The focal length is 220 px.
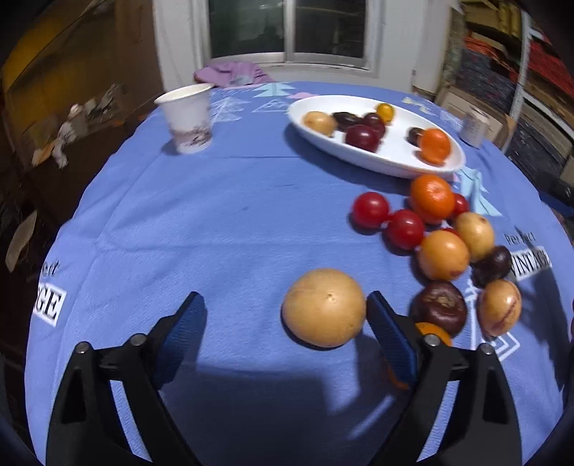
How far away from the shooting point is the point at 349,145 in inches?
8.07

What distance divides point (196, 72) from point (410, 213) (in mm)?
1169

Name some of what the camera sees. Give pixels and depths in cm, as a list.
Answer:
- matte tan round fruit (323,308): 9.8 cm

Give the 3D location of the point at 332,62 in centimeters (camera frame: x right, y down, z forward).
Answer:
(32.2, -115.4, 110.7)

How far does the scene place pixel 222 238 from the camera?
6.47 inches

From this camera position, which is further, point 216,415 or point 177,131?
point 177,131

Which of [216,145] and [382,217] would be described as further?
[216,145]

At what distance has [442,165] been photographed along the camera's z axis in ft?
0.74

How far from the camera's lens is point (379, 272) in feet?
0.48

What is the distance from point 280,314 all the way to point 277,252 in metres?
0.05

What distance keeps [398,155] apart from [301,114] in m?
0.14

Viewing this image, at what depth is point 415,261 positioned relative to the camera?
0.492 ft

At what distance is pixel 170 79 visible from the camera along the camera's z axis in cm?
97.3

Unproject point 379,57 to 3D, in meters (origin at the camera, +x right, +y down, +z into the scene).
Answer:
(0.625, -1.171, 0.985)

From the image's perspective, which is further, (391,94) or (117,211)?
(391,94)

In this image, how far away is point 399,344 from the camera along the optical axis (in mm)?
70

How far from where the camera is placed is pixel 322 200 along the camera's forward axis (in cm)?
19.3

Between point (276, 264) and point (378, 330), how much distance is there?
81mm
